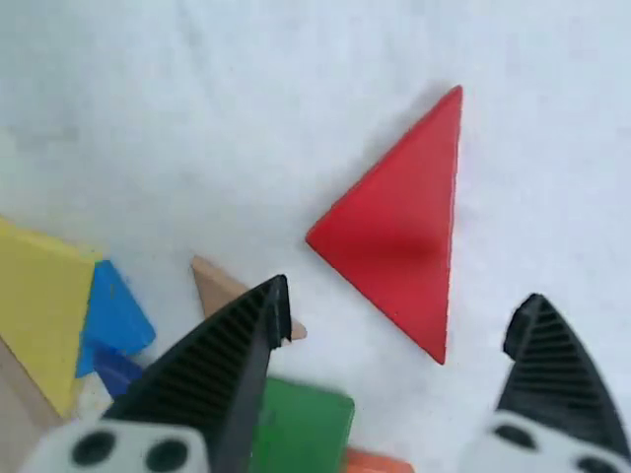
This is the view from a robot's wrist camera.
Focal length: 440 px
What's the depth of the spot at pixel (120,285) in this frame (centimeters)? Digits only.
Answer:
16.3
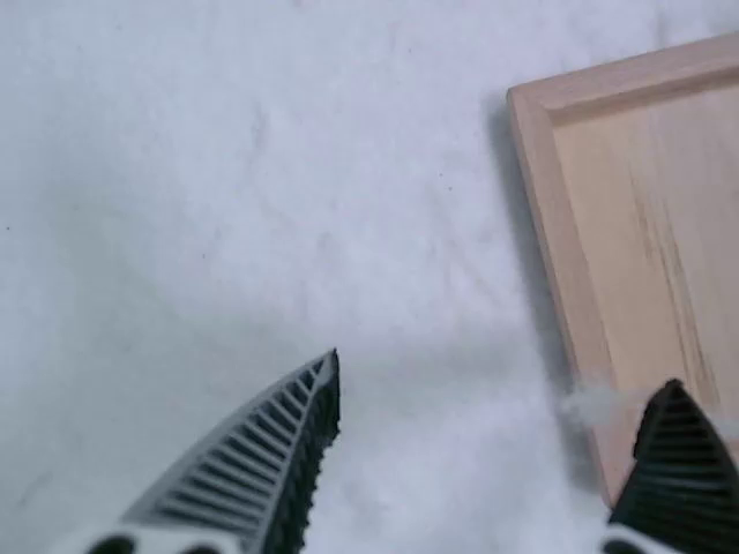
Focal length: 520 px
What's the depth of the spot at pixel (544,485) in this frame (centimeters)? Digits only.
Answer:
14.2
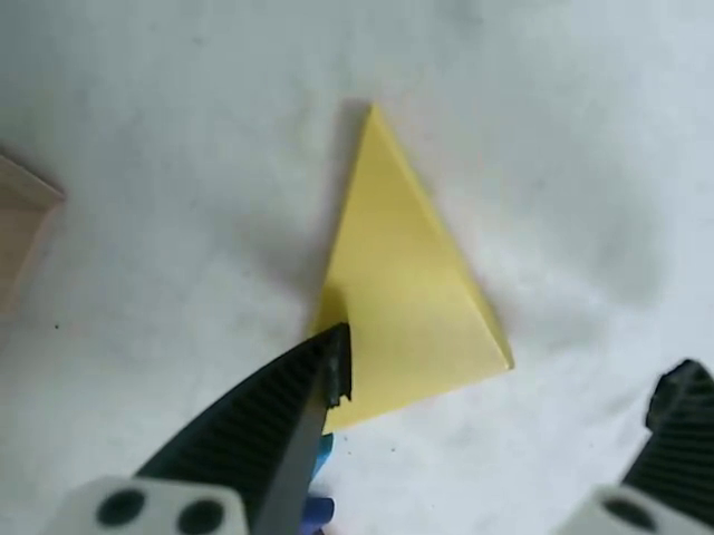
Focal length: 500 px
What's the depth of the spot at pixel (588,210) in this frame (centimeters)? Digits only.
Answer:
10.0
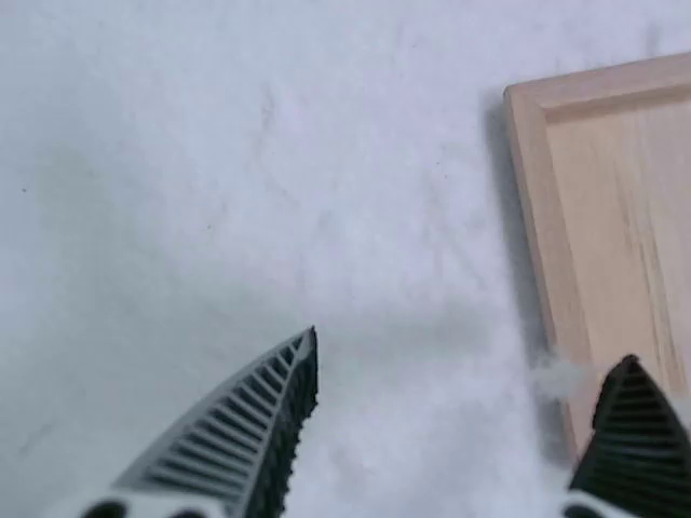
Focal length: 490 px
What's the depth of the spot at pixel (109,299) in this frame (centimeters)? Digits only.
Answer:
16.1
